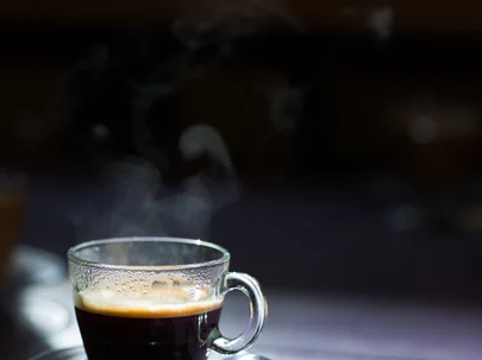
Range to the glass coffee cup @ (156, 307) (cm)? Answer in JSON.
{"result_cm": 85.6}
